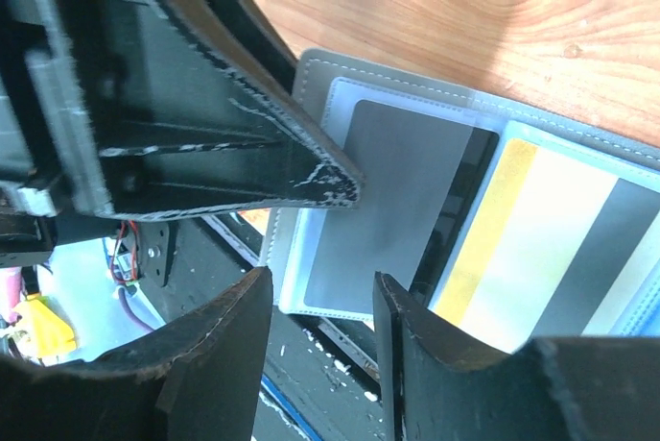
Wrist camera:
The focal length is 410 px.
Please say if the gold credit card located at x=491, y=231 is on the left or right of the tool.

right

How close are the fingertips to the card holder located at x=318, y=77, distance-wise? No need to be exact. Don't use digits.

seven centimetres

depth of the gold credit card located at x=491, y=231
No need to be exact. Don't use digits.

fifteen centimetres

